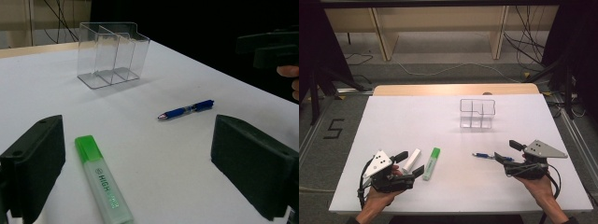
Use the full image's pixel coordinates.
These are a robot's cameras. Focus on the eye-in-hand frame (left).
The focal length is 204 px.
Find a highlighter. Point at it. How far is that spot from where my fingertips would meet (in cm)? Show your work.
Where the fingertips would meet: pixel (139, 125), depth ≈ 11.4 cm
Highlighter: pixel (104, 186), depth ≈ 20.2 cm
Ahead = object depth - fingertip depth = 20.2 - 11.4 = 8.8 cm
Right of the fingertips ≈ -2.8 cm
Down from the fingertips ≈ 6.7 cm
Straight-line distance = √(ahead² + right² + down²) = √(8.8² + (-2.8)² + 6.7²) = 11.4 cm
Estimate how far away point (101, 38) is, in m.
0.323
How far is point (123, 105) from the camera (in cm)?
34.8
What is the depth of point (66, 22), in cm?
164.7
